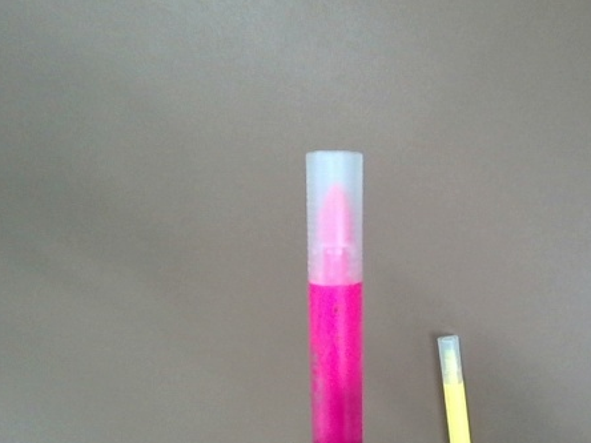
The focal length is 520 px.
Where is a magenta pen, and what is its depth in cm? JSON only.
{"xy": [336, 373], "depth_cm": 14.2}
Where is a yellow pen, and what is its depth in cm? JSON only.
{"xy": [455, 419], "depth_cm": 39.2}
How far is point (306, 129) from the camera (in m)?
0.360
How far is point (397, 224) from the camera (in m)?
0.372
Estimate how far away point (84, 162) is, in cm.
36.8
